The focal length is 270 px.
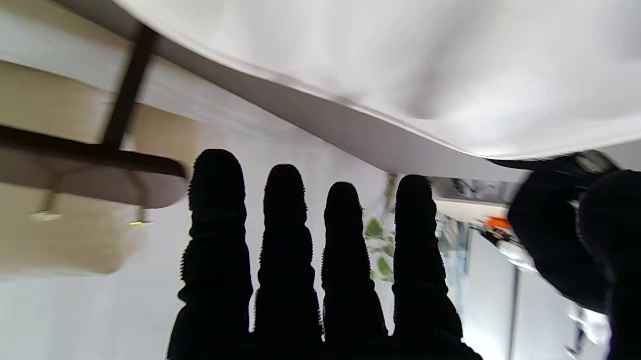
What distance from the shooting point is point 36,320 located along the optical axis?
0.922 feet

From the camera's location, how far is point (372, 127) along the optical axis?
49.1 cm

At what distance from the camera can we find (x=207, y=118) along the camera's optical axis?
1.414ft

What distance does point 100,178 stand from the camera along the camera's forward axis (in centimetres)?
18.1

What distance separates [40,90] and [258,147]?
290 mm

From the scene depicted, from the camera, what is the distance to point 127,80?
192 mm

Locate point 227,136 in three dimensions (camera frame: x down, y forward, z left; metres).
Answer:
(-0.069, 0.458, 0.167)

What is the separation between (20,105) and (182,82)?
0.571 feet

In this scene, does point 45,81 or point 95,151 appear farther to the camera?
point 45,81

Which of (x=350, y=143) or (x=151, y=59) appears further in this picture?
(x=350, y=143)

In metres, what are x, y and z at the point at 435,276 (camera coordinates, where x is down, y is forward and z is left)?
(0.035, 0.097, -0.039)

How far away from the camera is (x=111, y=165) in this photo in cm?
17.7

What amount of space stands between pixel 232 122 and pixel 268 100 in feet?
0.23

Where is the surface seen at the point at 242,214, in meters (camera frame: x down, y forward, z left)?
(0.013, 0.096, 0.030)

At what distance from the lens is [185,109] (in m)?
0.40

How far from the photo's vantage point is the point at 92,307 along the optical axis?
315 mm

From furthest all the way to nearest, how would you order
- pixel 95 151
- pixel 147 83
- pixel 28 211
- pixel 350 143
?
pixel 350 143, pixel 147 83, pixel 28 211, pixel 95 151

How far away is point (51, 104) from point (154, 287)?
251 millimetres

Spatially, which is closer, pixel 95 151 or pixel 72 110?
pixel 95 151

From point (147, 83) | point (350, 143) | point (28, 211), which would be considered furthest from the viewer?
point (350, 143)

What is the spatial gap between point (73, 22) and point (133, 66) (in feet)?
0.69

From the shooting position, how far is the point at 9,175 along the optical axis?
0.521ft

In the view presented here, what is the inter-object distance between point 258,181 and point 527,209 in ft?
1.38
